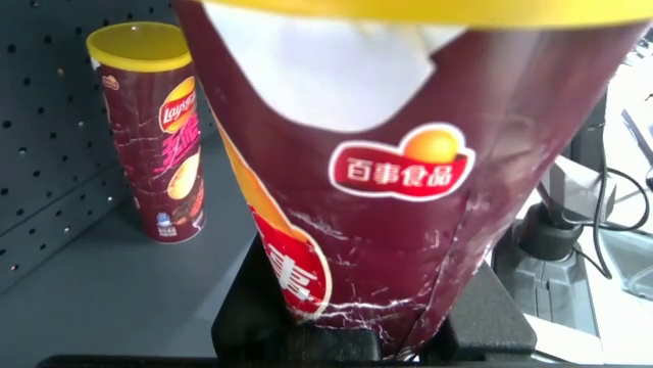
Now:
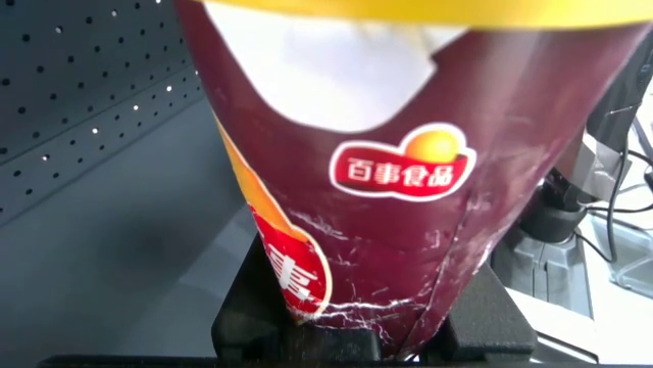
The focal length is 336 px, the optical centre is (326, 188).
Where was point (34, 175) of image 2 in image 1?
[47, 232]
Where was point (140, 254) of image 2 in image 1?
[149, 300]
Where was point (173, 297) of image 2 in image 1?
[183, 342]
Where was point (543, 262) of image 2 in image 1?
[545, 281]
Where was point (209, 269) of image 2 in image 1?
[217, 311]
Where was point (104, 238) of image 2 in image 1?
[115, 288]
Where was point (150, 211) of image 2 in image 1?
[158, 257]
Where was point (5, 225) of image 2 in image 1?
[22, 282]
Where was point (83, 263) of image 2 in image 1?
[95, 314]
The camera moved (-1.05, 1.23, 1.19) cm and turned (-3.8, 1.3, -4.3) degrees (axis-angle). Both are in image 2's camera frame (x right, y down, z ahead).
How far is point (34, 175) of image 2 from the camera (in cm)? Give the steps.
Match in image 1: (47, 232)
Lens distortion: small
Corrected for the turn = (47, 232) rotated by (3.8, -1.3, 4.3) degrees = (33, 189)
Disparity in y = 189 - 175 = 14 px
Pixels from centre = 189 - 188 = 1 px
Depth = (focal length * move down - pixels from centre * move ahead) / disparity = (336 * 1.23 - 1 * 1.19) / 14 = (413.28 - 1.19) / 14 = 412.09 / 14 = 29.4 cm
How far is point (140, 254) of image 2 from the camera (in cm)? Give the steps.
Match in image 1: (149, 300)
Lens distortion: small
Corrected for the turn = (149, 300) rotated by (3.8, -1.3, 4.3) degrees = (135, 263)
Disparity in y = 263 - 254 = 9 px, too small to triangulate
Depth by eye ~ 29.8 cm
